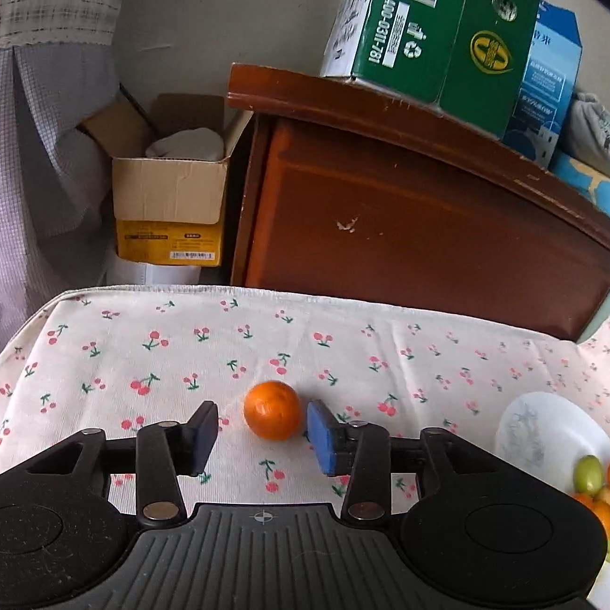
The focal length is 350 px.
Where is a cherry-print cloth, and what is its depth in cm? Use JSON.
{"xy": [124, 359], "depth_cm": 20.7}
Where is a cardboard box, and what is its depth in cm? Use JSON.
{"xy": [523, 138], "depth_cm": 35.0}
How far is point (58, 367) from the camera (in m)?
0.190
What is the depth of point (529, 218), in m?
0.226
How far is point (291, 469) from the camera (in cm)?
17.5
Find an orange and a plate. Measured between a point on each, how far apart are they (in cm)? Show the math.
Orange: at (273, 414), depth ≈ 17.3 cm
Plate: at (544, 433), depth ≈ 20.8 cm
Gap across the image ≈ 22.9 cm
Depth gap = 20.8 - 17.3 = 3.5 cm
Distance = √(gap across the image² + depth gap²) = √(22.9² + 3.5²) = 23.2 cm
